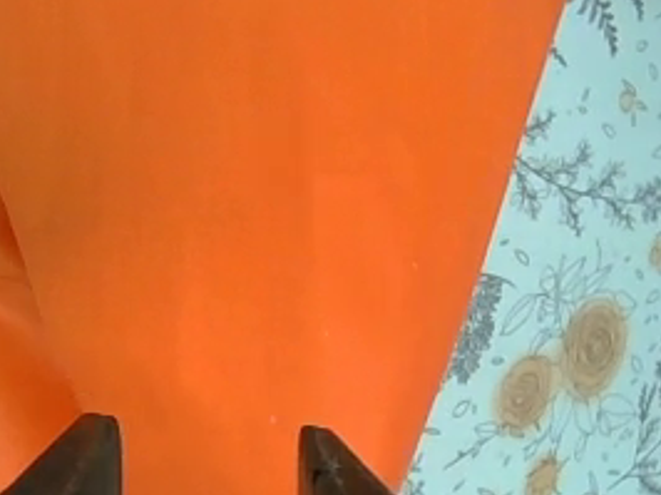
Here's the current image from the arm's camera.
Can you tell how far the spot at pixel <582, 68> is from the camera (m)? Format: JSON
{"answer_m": 0.364}
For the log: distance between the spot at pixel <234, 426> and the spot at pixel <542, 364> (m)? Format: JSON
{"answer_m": 0.168}
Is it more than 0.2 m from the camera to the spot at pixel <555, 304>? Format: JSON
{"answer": true}
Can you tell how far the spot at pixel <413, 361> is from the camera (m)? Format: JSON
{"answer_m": 0.279}
